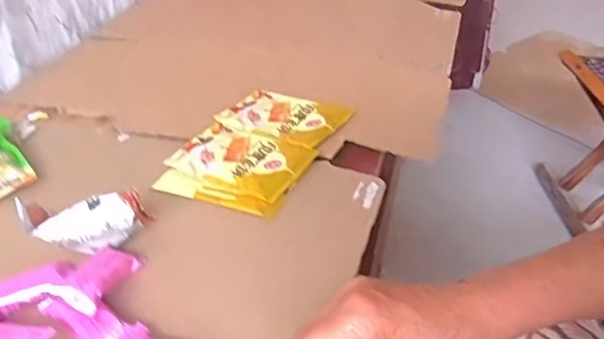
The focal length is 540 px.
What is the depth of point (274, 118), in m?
0.700
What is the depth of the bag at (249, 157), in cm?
63.1
